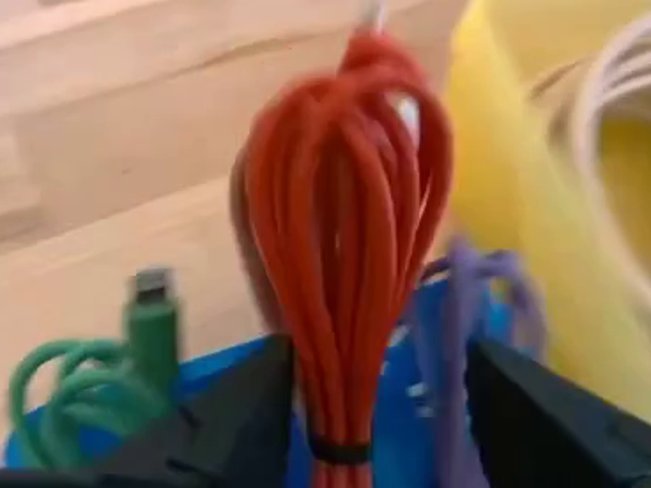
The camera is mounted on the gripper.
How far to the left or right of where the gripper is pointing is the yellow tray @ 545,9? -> Should be 6.1 centimeters right.
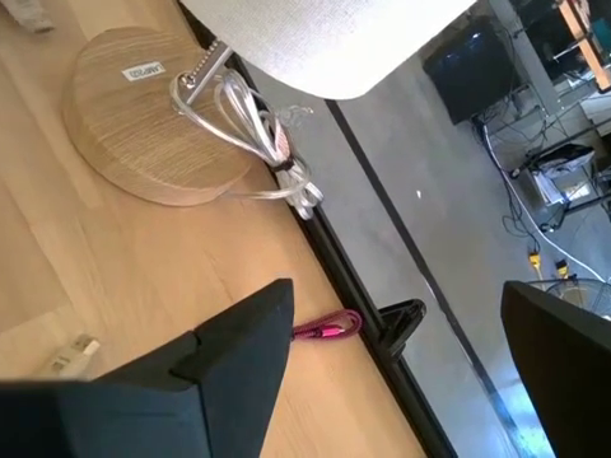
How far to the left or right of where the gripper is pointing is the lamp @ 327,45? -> Should be 2.6 centimeters left.
